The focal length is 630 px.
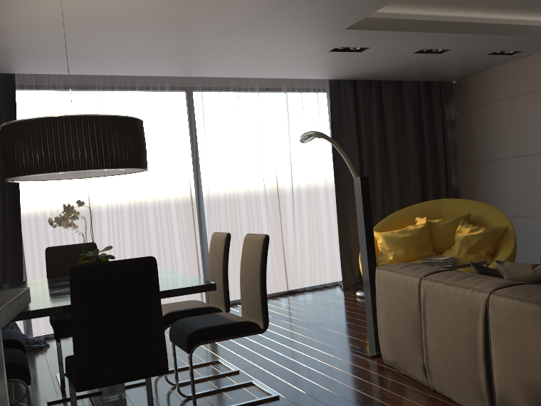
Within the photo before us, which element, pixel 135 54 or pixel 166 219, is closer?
pixel 135 54

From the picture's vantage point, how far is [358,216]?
4.48m

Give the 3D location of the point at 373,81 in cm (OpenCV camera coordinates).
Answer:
(129, -151, 777)

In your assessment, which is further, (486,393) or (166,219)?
(166,219)

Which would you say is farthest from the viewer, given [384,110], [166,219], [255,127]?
[384,110]

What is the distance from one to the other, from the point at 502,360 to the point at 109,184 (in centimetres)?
487

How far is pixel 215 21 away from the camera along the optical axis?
4.63 m

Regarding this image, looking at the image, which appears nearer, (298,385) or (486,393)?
(486,393)

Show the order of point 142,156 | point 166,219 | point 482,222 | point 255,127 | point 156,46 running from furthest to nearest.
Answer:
1. point 255,127
2. point 166,219
3. point 482,222
4. point 156,46
5. point 142,156

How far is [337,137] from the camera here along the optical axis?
24.8ft

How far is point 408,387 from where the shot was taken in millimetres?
3595

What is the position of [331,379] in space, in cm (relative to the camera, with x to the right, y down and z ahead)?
(38, 112, 393)

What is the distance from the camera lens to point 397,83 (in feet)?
26.4

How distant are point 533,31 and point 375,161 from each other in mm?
2485

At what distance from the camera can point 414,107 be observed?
8.20 meters

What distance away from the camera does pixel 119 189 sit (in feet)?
21.9

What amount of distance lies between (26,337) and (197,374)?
2271 millimetres

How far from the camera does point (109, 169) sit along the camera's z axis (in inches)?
138

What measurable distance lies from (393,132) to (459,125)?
1.09m

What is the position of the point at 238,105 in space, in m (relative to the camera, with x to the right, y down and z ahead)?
(-0.36, -1.13, 7.28)

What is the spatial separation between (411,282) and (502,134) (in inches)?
176

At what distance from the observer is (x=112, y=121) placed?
354 cm

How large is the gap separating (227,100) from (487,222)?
321 centimetres
